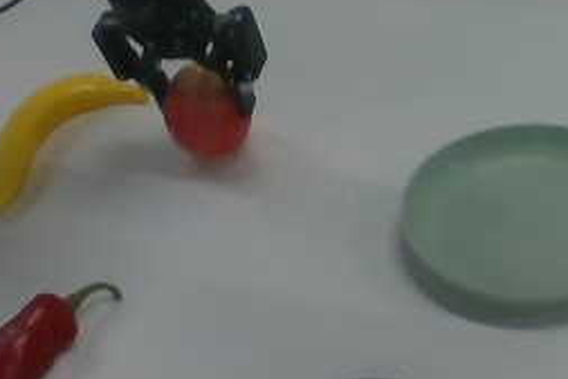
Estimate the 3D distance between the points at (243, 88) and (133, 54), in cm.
10.6
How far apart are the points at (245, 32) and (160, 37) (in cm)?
7.4
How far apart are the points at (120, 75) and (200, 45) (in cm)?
9.4
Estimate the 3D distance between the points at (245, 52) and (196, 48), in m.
0.042
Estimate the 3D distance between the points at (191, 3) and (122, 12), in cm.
5.5
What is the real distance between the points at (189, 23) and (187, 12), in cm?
1.8
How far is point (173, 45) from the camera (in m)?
1.101
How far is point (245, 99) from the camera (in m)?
1.139
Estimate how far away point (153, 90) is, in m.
1.163
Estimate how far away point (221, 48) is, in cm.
111.8
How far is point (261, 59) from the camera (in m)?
1.116
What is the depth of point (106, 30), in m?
1.134
